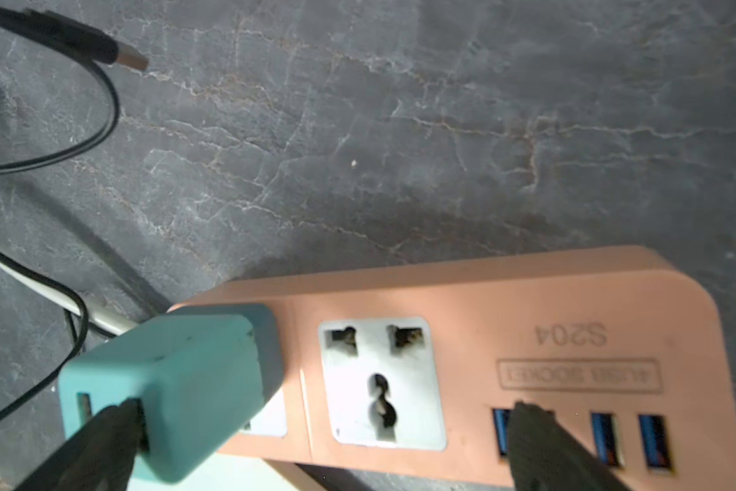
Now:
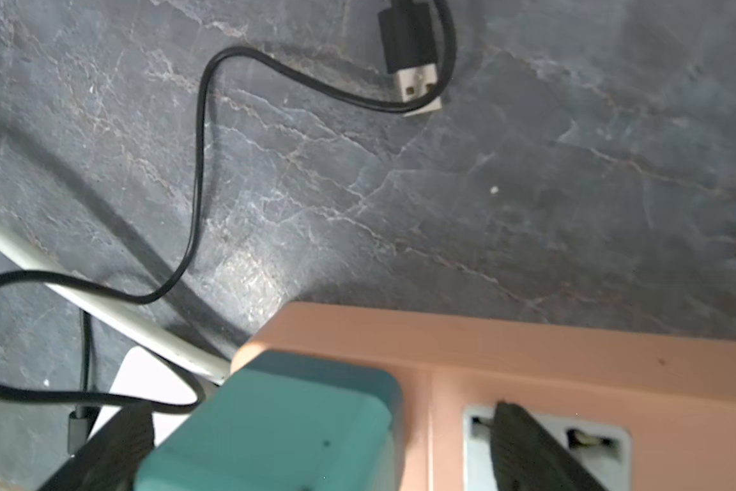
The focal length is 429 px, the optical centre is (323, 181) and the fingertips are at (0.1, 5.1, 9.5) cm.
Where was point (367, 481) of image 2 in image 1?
[227, 369]
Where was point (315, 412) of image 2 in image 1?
[191, 324]
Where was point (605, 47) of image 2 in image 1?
[411, 40]
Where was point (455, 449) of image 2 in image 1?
[316, 361]
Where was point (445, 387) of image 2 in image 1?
[303, 311]
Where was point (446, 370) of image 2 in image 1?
[302, 297]
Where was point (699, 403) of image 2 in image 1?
[467, 286]
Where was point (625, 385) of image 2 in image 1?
[422, 285]
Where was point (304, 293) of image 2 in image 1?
[232, 274]
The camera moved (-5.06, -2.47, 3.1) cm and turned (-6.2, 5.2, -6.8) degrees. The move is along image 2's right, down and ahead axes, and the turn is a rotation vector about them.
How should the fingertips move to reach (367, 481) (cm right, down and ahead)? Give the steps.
Same point in image 1: (227, 369)
Lens distortion: small
With the camera's turn undone = (227, 369) rotated by (6.2, -5.2, 6.8) degrees = (171, 306)
Parallax in x = 171 - 367 = -196 px
Pixels from centre = 171 - 323 = -152 px
Depth = (focal length * move right - pixels from centre * move ahead) / parallax = (429 * (-5.06) - (-152) * 3.1) / (-196) = (-2170.74 - (-471.2)) / (-196) = -1699.54 / (-196) = 8.7 cm
Right of the camera ~ 0.9 cm
Down from the camera ~ 5.7 cm
Offset = (right, down, depth) - fingertips = (0.9, 5.7, 8.7) - (0.1, 5.1, 9.5) = (0.8, 0.6, -0.8) cm
Would the fingertips close on that exact spot? yes
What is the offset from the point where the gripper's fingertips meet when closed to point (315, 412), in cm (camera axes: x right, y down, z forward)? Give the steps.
Same point in image 1: (191, 324)
Lens distortion: small
With the camera's turn undone = (191, 324) rotated by (6.2, -5.2, 6.8) degrees = (138, 259)
Parallax in x = 138 - 315 = -177 px
Pixels from centre = 138 - 323 = -185 px
Depth = (focal length * move right - pixels from centre * move ahead) / parallax = (429 * (-5.06) - (-185) * 3.1) / (-177) = (-2170.74 - (-573.5)) / (-177) = -1597.24 / (-177) = 9.0 cm
Right of the camera ~ -0.2 cm
Down from the camera ~ 4.5 cm
Offset = (right, down, depth) - fingertips = (-0.2, 4.5, 9.0) - (0.1, 5.1, 9.5) = (-0.3, -0.6, -0.5) cm
Would the fingertips close on that exact spot? yes
